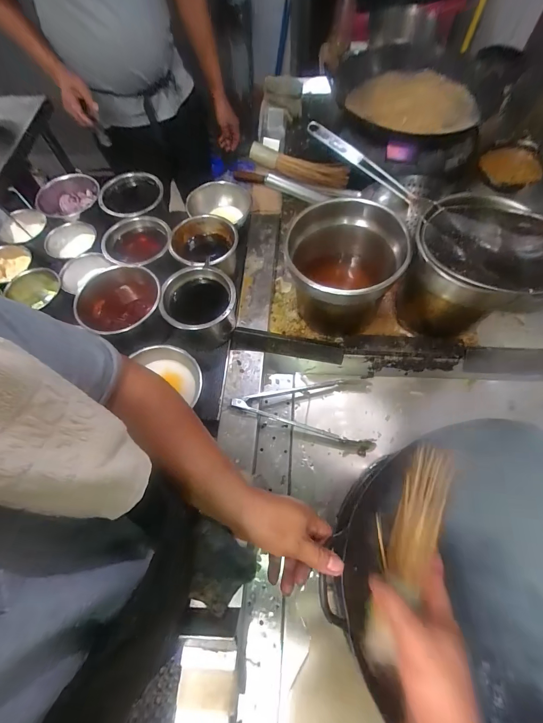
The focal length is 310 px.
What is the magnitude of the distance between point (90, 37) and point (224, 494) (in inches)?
48.06

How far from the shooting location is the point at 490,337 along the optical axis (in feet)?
2.630

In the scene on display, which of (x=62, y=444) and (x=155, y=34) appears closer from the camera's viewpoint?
(x=62, y=444)

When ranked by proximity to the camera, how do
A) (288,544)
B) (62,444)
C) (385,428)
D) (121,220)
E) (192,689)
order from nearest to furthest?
1. (62,444)
2. (288,544)
3. (192,689)
4. (385,428)
5. (121,220)

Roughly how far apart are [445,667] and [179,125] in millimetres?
1514

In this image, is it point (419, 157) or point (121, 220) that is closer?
point (121, 220)

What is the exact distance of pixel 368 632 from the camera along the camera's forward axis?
12.54 inches

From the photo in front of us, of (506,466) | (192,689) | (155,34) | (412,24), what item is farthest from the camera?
(412,24)

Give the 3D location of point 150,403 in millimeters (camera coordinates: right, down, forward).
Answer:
(-140, 49, 361)

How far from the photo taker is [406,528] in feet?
1.244

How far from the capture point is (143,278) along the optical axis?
2.352 feet

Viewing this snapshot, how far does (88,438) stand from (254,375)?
482mm

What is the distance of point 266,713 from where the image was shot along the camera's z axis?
1.589 ft

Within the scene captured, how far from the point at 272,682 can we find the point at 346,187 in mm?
1104

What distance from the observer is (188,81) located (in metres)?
1.005

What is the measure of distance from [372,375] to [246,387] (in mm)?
280

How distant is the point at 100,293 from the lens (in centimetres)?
71.7

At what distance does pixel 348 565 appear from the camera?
0.423 metres

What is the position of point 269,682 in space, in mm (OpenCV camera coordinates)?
(-3, 513, 499)

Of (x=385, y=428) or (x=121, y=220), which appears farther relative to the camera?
(x=121, y=220)

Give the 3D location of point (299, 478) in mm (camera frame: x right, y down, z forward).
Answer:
(57, 232, 622)

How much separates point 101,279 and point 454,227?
0.741 m

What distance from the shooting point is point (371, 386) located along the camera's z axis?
0.688m
